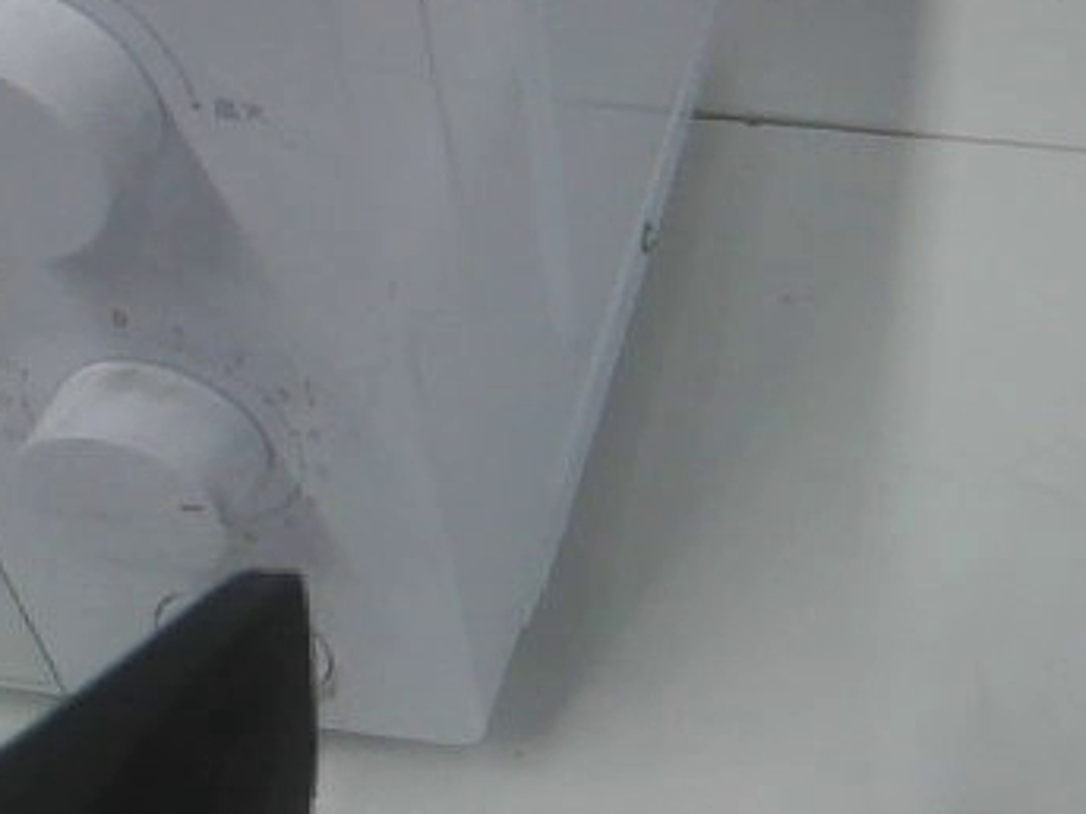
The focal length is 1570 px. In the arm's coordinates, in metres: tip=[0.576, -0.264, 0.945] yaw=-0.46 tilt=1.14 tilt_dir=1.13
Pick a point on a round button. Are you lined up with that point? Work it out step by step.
Round button: pixel (1, 118)
Spot straight below the gripper: below the picture
Gap right in the picture ≈ -0.099 m
Gap up in the picture ≈ 0.099 m
Picture right, in the arm's axes = (cos(yaw), sin(yaw)) = (cos(-0.46), sin(-0.46)) = (0.896, -0.444)
Picture up, in the arm's axes = (-sin(yaw), cos(yaw)) = (0.444, 0.896)
Move = gap right * picture right + gap up * picture up = -0.099 * (0.896, -0.444) + 0.099 * (0.444, 0.896) = (-0.045, 0.133) m
Goal = tip + move = (0.576, -0.264) + (-0.045, 0.133) = (0.531, -0.131) m
Distance to move = sqrt((-0.045)^2 + 0.133^2) = 0.140 m
Lined up (within 0.02 m)? 0.140 >= 0.02, so no
